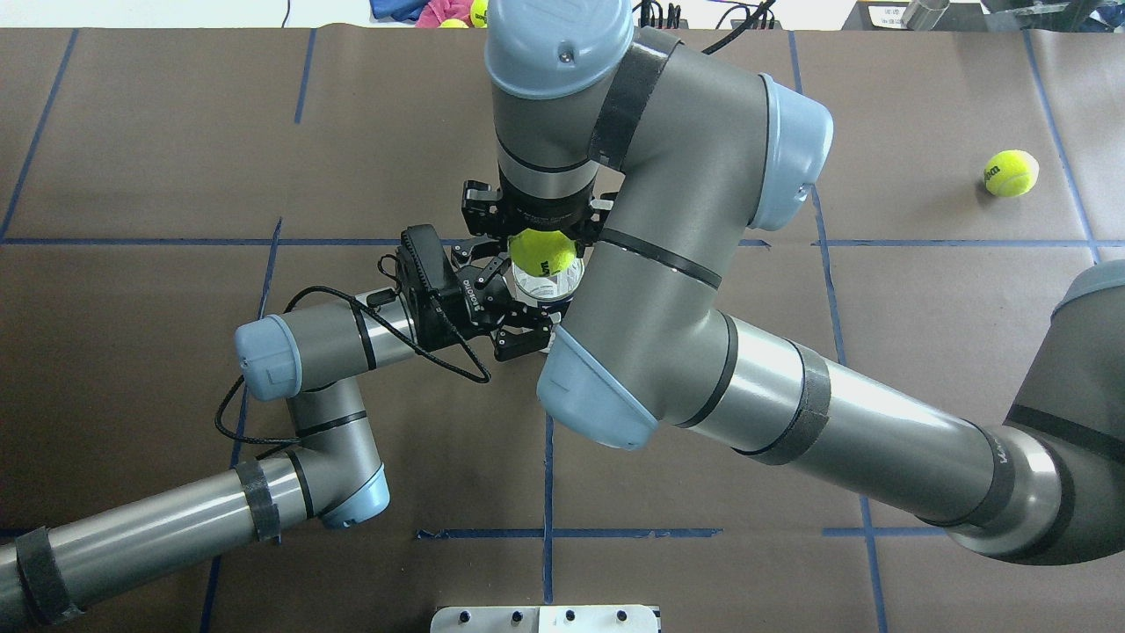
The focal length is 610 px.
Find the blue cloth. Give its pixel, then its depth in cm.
(406, 10), 117.3 cm
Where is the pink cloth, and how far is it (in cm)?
(446, 10), 115.9 cm
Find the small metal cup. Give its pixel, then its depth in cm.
(918, 14), 107.7 cm
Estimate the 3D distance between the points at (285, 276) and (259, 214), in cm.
11.6
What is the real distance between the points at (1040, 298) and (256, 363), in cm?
100.3
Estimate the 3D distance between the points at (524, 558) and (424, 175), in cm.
56.8
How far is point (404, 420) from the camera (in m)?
0.802
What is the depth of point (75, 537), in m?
0.523
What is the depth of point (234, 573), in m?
0.735
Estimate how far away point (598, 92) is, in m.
0.323
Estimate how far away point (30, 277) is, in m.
0.863
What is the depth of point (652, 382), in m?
0.333
